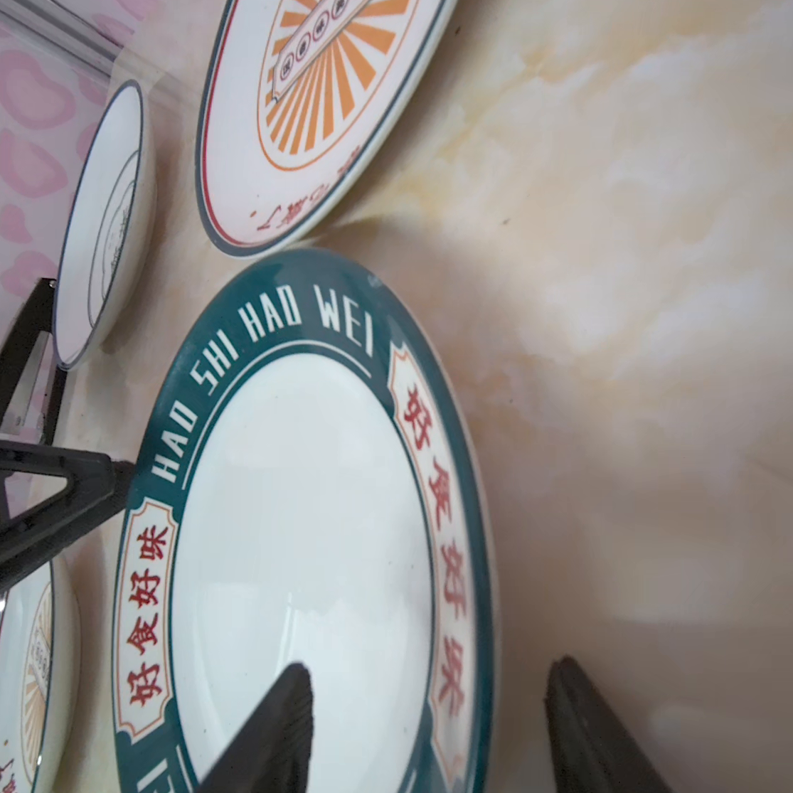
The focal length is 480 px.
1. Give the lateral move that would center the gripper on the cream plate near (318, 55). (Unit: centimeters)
left: 4.0 centimeters
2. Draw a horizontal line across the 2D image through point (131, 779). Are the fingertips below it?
no
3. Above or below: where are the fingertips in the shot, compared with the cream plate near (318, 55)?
below
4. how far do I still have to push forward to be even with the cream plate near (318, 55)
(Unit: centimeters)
17.3 centimeters
